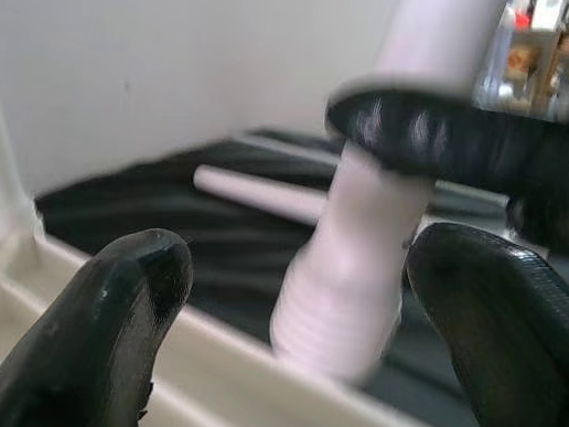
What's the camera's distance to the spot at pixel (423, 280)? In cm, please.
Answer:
About 10 cm from the camera.
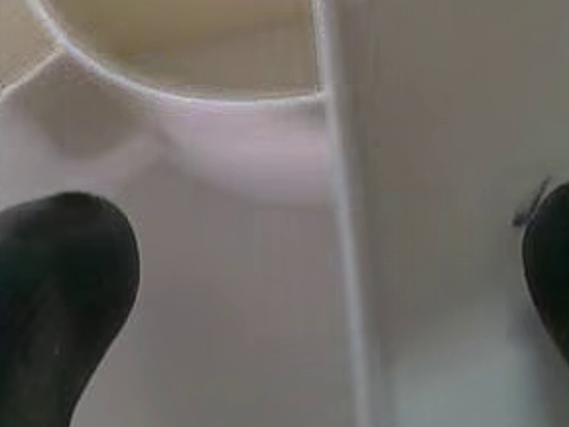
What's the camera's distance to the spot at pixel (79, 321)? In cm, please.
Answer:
About 8 cm from the camera.
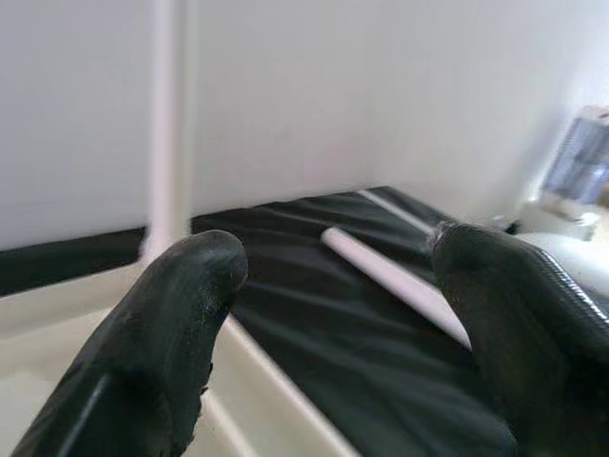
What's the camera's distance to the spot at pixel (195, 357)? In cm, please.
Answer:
About 7 cm from the camera.
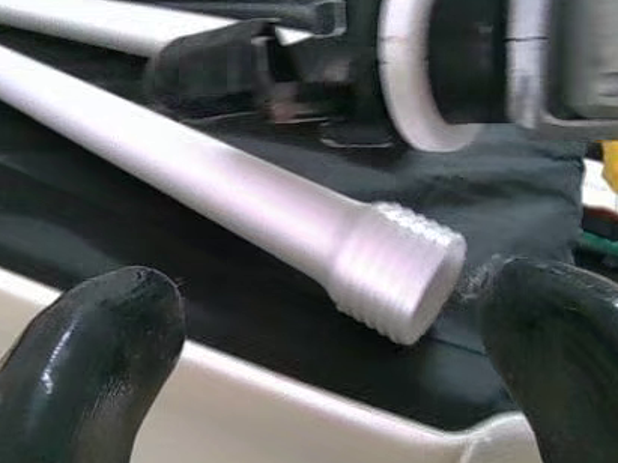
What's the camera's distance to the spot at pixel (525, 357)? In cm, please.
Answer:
About 8 cm from the camera.
